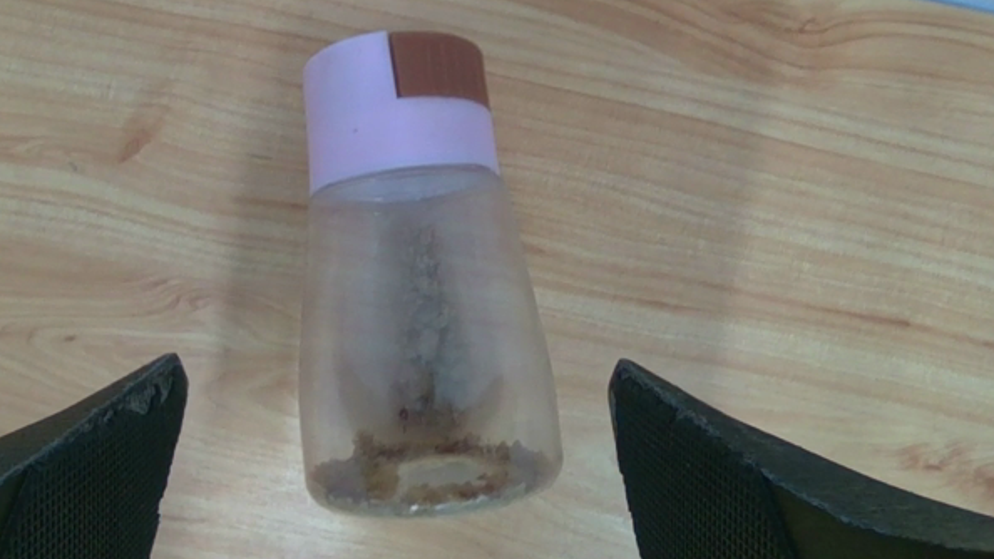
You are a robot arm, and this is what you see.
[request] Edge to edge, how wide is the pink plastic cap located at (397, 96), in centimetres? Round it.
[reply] around 3cm
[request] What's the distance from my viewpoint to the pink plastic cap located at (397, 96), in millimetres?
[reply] around 162mm
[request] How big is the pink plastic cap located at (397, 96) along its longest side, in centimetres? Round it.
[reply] around 4cm
